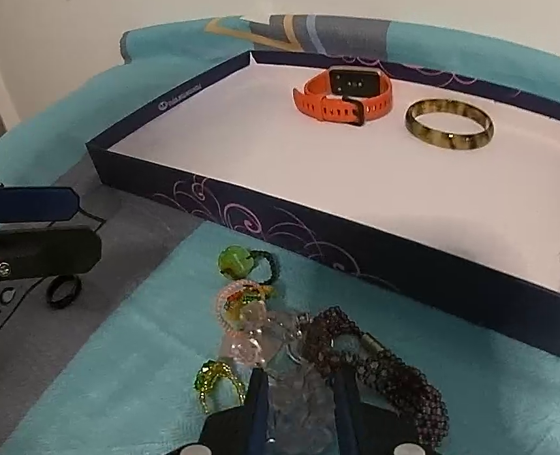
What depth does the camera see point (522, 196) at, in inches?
7.6 inches
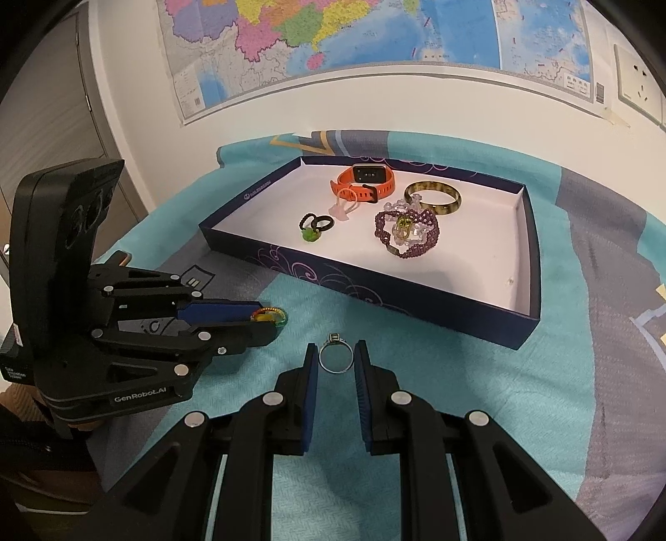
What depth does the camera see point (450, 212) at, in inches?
8.8 inches
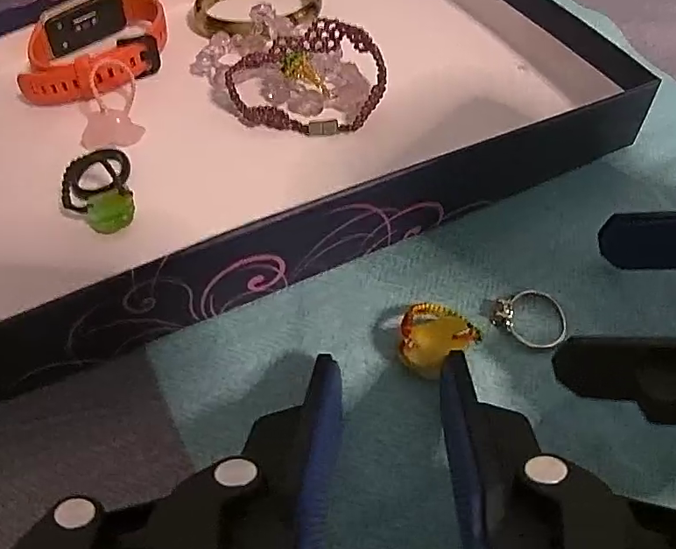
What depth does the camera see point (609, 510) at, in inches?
2.5 inches
